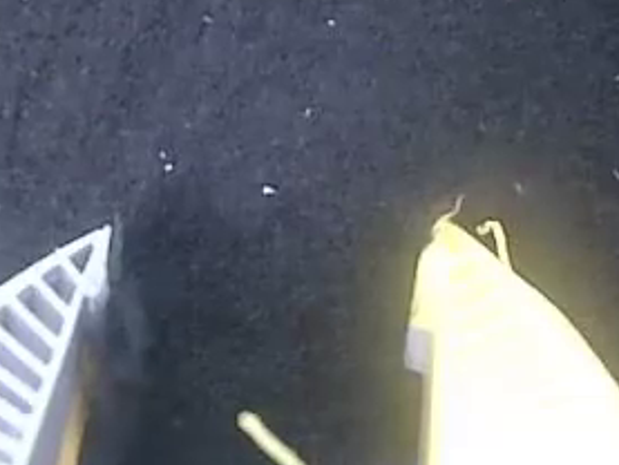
camera to point [280, 115] distance pls
Measure in centimeters. Leave out the unit.
Answer: 13.4
In the actual world, point [280, 115] is how far from point [425, 119] in centimeters? Leave out the unit.
Answer: 2.0
If I drew a straight line from point [486, 358] to point [291, 352], how long would it be in centimeters? Leave out the unit.
Answer: 3.7
